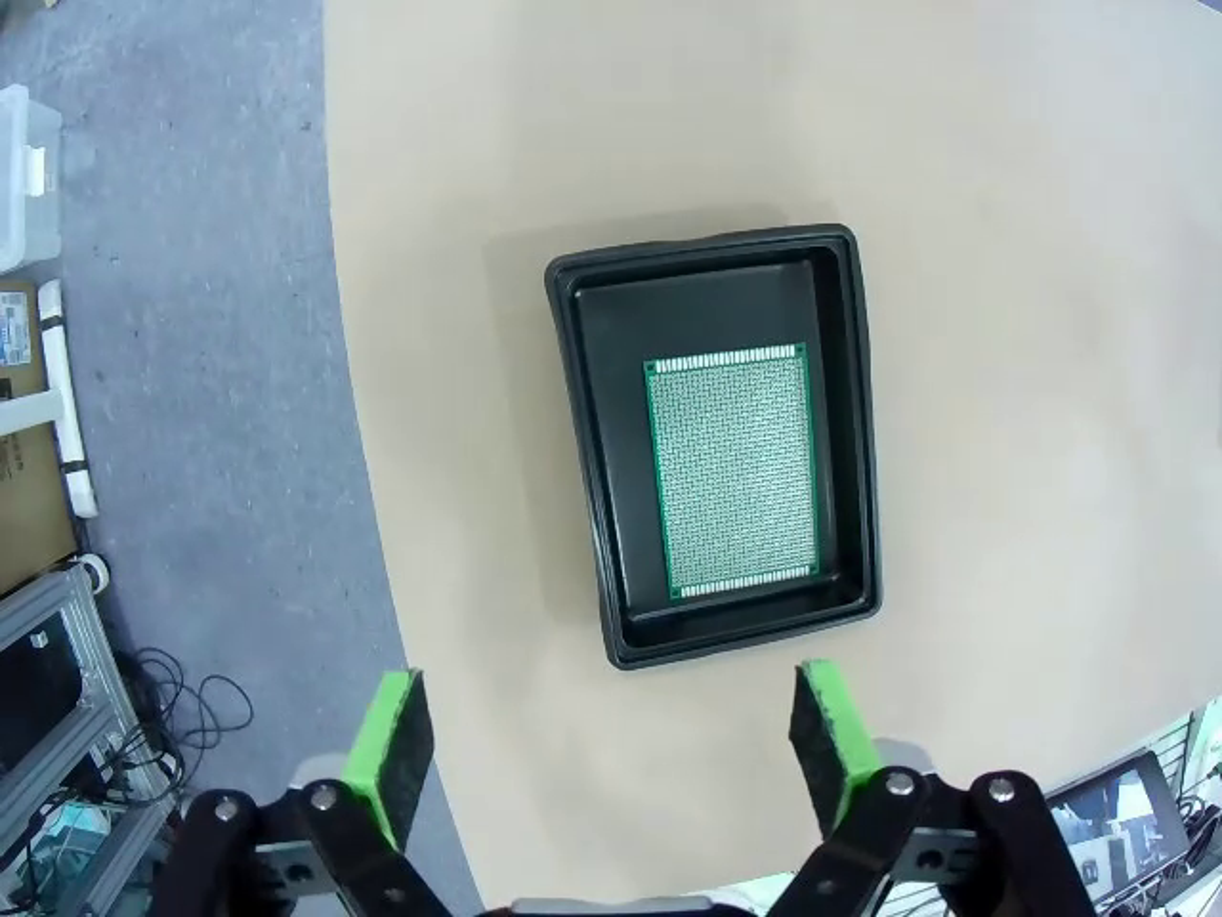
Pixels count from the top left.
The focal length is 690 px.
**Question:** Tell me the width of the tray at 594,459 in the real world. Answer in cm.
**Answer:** 13.4

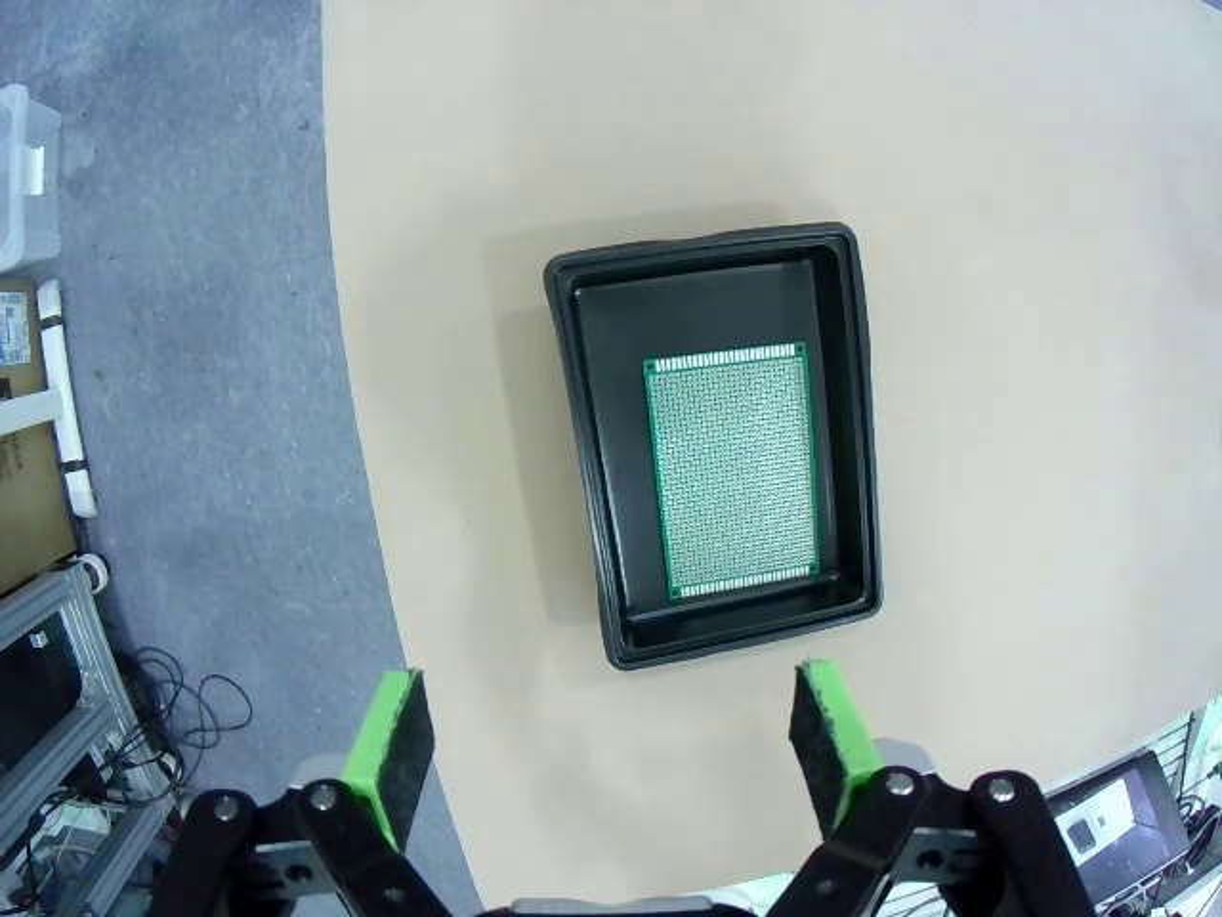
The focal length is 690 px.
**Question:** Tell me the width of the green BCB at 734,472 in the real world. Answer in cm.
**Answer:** 7.7

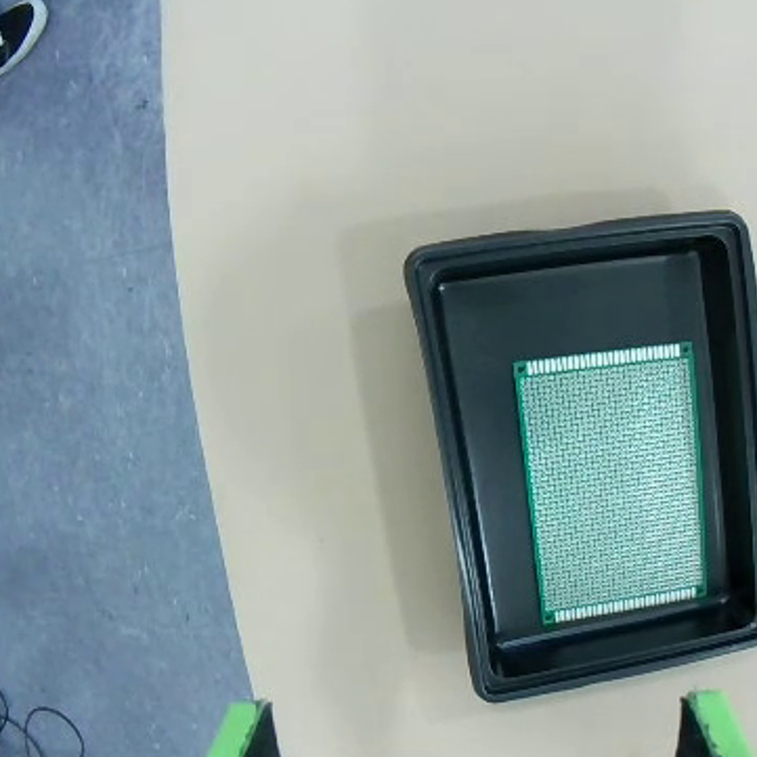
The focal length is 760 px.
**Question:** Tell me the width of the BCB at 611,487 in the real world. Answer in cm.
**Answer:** 7.7

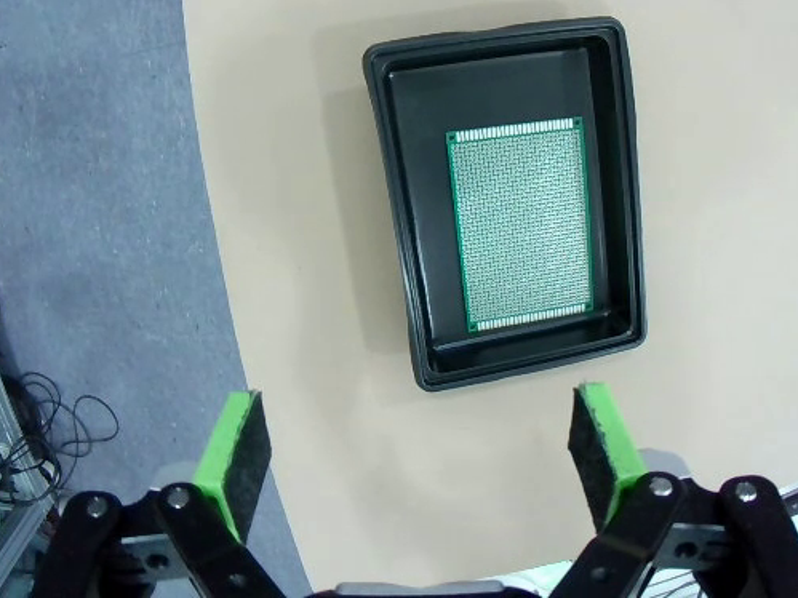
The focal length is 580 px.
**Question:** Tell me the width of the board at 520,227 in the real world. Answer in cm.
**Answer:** 7.7

